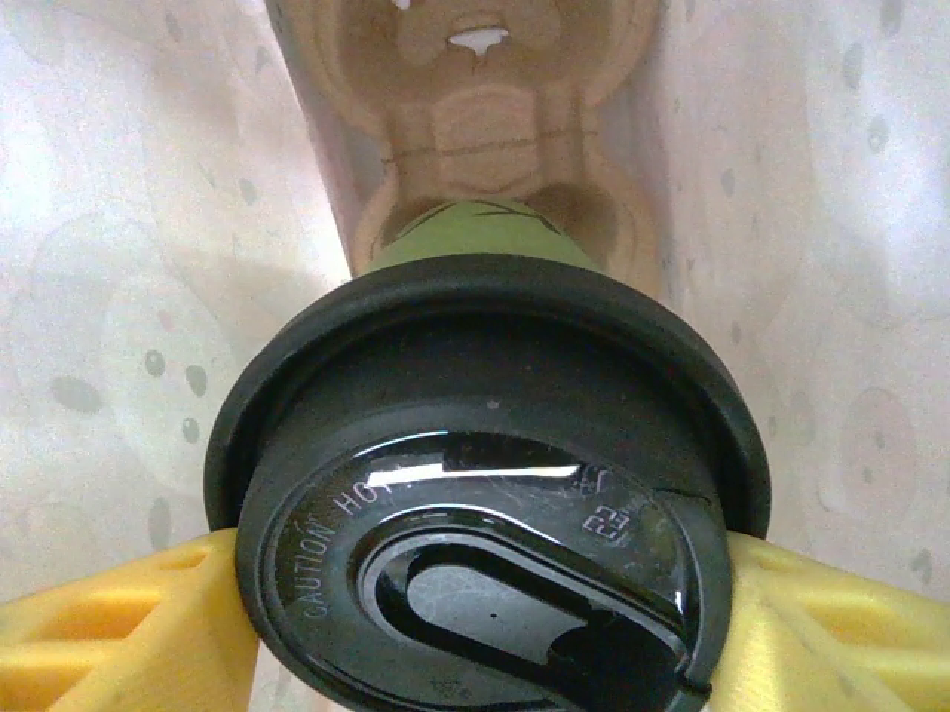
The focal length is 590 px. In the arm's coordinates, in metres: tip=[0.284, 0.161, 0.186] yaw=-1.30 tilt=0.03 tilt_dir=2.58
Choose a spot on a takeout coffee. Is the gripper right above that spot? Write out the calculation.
Takeout coffee: at (490, 511)
Where the gripper would land: (480, 564)
Gap right in the image: about 0.001 m
Gap up in the image: about 0.023 m
Image right, in the arm's axes = (cos(yaw), sin(yaw)) = (cos(-1.30), sin(-1.30)) = (0.267, -0.964)
Image up, in the arm's axes = (-sin(yaw), cos(yaw)) = (0.964, 0.267)
Move = gap right * image right + gap up * image up = 0.001 * (0.267, -0.964) + 0.023 * (0.964, 0.267) = (0.022, 0.005) m
Target = tip + move = (0.284, 0.161) + (0.022, 0.005) = (0.306, 0.166) m
Distance to move = sqrt(0.022^2 + 0.005^2) = 0.023 m
Lined up (within 0.02 m)? 0.023 >= 0.02, so no
